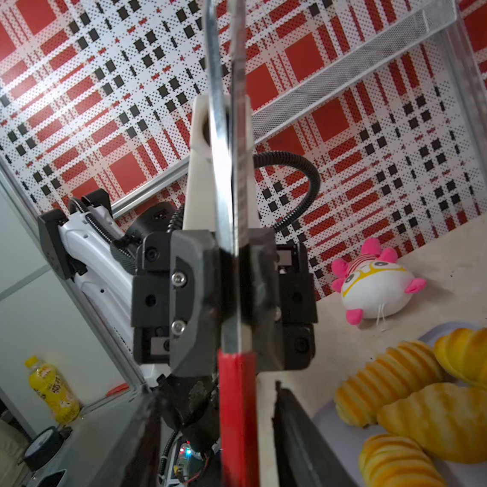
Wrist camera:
Question: A hand reaching in from which edge of the photo is more likely to knock the loaf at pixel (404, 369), right or left?
Answer: right

Question: Cropping away the half of the image without the loaf, which half would be kept, left or right?
Answer: right

